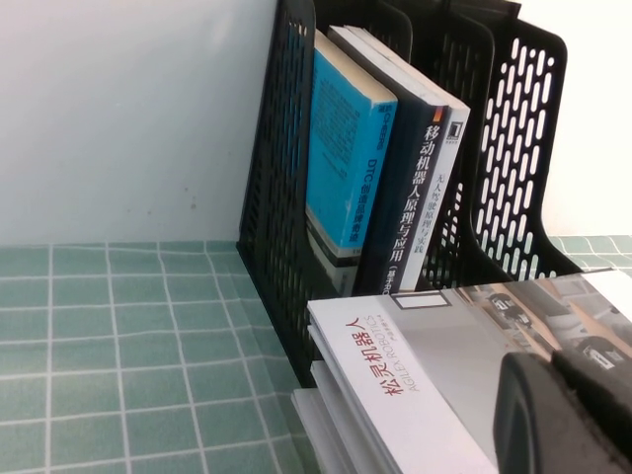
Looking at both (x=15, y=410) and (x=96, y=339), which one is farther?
(x=96, y=339)

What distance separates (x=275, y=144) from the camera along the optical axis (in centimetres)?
53.0

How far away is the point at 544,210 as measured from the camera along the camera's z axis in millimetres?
800

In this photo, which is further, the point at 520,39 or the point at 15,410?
the point at 520,39

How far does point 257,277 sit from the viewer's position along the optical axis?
58.7cm

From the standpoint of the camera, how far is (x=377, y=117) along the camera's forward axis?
1.215 ft

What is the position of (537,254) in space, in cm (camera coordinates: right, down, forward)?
(21.3, 1.1, 58.5)

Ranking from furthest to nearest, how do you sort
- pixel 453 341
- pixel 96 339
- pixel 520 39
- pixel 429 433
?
1. pixel 520 39
2. pixel 96 339
3. pixel 453 341
4. pixel 429 433

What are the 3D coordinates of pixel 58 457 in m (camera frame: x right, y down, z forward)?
(-0.165, 0.137, 0.387)

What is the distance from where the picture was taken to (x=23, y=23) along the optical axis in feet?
1.505

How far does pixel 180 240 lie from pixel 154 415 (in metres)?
0.232

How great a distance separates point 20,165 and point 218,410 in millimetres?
274

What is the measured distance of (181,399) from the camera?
1.473 feet

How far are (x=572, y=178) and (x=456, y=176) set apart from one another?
248 mm

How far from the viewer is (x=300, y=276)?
1.613 feet

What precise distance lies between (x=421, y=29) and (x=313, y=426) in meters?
0.402

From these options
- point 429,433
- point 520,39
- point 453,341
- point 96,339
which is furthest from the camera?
point 520,39

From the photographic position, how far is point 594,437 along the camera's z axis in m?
0.081

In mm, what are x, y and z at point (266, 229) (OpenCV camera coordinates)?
(-49, -13, 565)

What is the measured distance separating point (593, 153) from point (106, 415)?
65.2 centimetres

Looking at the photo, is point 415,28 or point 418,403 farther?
point 415,28

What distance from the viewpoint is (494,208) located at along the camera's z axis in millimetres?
625

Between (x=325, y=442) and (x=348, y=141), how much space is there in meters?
0.190
